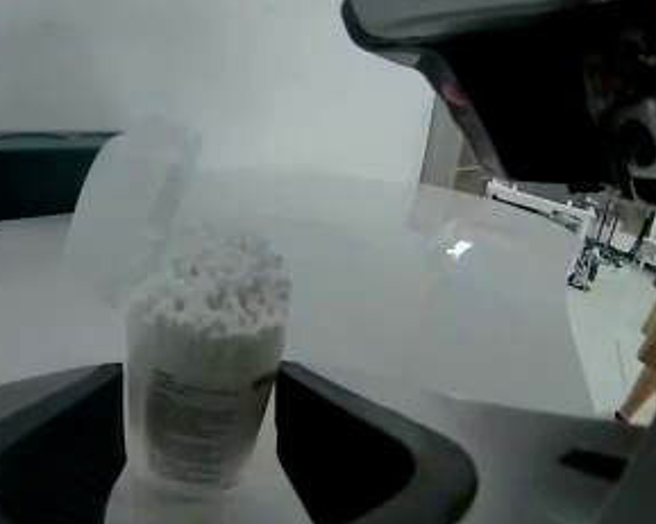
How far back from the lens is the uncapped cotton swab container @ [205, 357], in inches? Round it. 3 in
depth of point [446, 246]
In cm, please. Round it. 44 cm
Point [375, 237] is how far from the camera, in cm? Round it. 41 cm
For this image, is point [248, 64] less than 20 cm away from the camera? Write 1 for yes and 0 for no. 0
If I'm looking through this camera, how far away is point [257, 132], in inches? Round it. 24 in
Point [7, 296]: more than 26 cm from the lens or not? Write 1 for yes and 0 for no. 0
